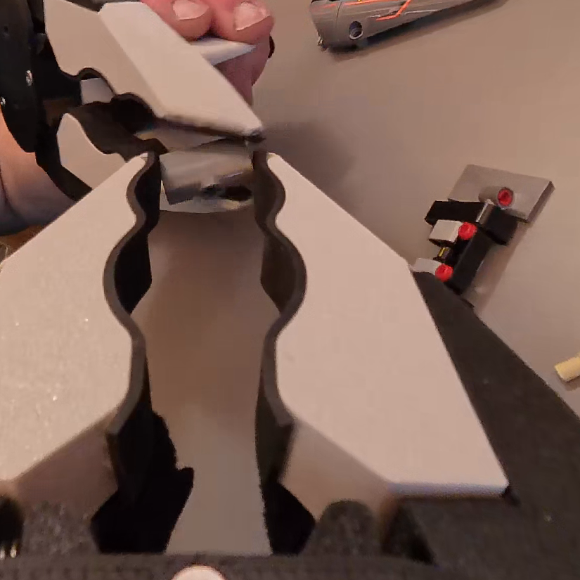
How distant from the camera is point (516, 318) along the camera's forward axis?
0.194 meters

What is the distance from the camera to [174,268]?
1.064ft

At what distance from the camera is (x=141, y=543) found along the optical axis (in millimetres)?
242

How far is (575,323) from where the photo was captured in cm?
18.3

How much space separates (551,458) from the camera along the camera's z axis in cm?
7.5

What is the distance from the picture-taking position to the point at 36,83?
0.649 feet

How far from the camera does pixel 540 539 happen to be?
6.7 centimetres
